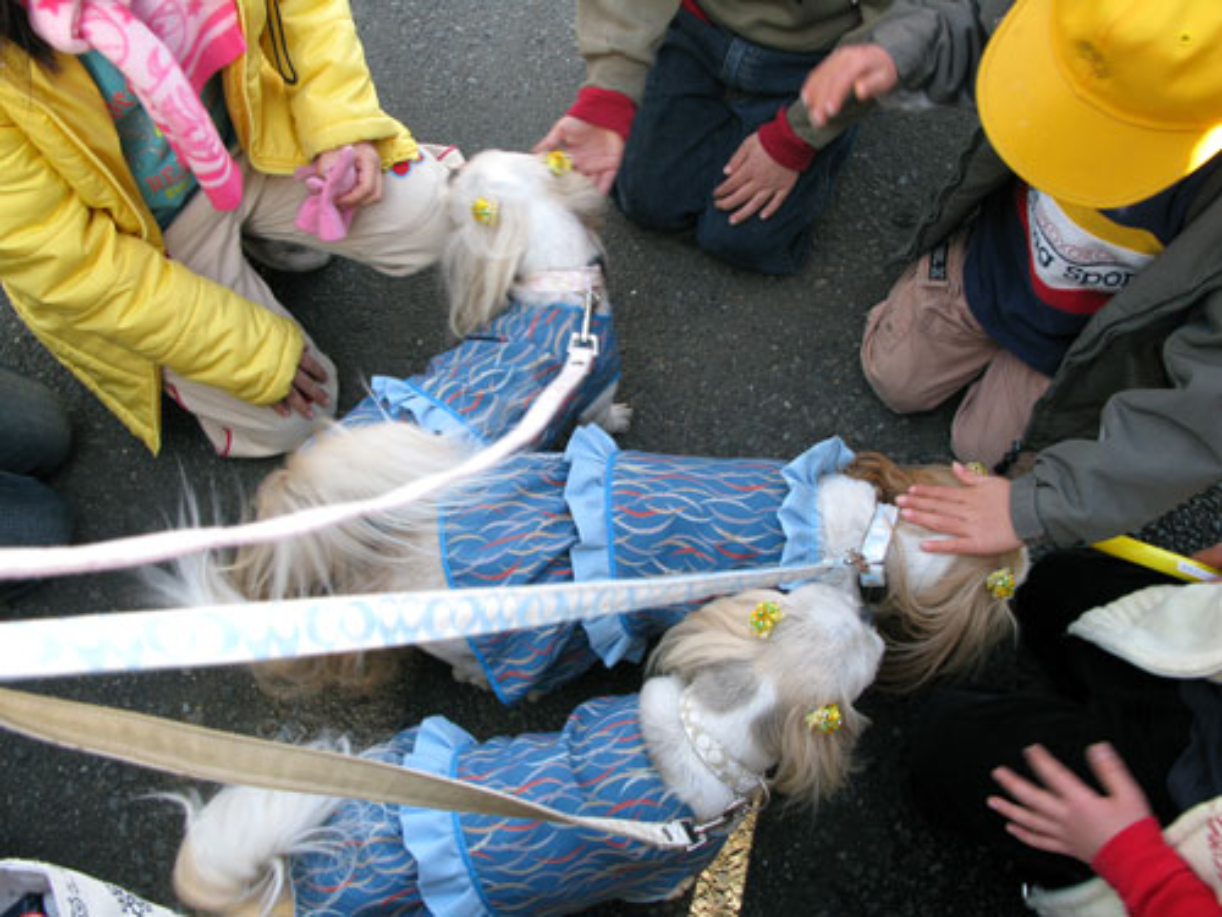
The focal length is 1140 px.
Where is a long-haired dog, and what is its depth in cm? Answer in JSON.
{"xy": [600, 541], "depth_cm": 75.1}
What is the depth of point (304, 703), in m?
0.878
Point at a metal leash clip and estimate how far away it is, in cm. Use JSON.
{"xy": [724, 817], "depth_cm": 69.0}
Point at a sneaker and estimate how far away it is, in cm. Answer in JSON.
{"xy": [284, 255], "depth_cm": 98.8}
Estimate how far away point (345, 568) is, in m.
0.750
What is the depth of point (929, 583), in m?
0.751
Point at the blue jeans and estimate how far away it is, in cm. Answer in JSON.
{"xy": [707, 138], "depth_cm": 101.5}
